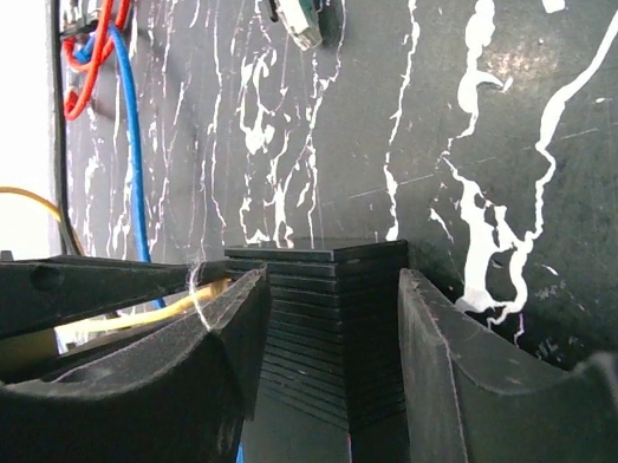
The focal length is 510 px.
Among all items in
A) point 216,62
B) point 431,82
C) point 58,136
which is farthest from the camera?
point 58,136

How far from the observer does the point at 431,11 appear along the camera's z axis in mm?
137

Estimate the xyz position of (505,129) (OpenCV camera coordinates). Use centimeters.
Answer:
(4.8, -2.5, 12.1)

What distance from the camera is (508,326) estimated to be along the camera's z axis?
0.408ft

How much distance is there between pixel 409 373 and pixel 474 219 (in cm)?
4.4

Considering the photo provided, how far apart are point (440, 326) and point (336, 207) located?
0.297 ft

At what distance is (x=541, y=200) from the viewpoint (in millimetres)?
114

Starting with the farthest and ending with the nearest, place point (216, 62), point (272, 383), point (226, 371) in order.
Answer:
point (216, 62)
point (272, 383)
point (226, 371)

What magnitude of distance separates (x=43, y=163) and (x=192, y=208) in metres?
0.562

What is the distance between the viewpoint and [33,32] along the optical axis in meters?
0.694

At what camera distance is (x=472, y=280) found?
0.133 m

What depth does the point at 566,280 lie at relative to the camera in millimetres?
111

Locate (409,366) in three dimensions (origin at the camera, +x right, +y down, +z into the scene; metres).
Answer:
(0.022, 0.030, 0.113)

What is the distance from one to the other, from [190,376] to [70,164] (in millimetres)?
557

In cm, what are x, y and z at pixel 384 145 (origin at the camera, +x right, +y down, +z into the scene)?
(2.4, -2.7, 15.8)

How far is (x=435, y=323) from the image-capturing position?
0.319ft

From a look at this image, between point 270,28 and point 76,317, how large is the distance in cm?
13.1

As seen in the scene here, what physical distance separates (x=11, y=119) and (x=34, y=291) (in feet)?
2.174

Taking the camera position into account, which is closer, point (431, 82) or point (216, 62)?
point (431, 82)

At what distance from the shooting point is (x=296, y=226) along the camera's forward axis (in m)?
0.205

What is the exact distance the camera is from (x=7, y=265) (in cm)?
15.3

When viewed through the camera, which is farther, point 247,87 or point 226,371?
point 247,87

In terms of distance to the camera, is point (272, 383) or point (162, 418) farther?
point (272, 383)
